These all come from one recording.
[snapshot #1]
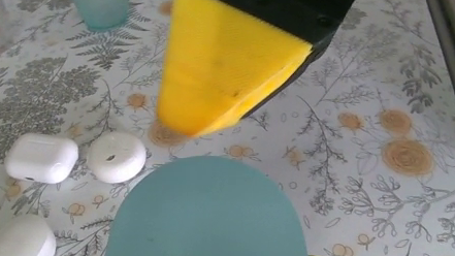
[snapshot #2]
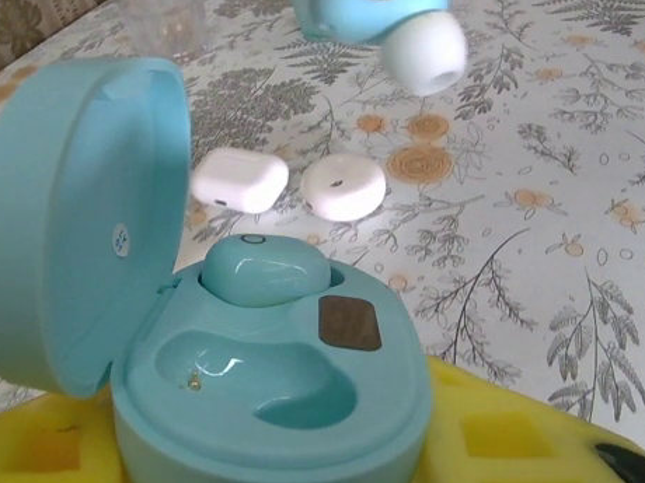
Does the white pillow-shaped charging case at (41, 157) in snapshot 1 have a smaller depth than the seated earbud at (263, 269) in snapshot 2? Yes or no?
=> No
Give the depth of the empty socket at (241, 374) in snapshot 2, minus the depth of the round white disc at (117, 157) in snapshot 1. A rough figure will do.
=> -10 inches
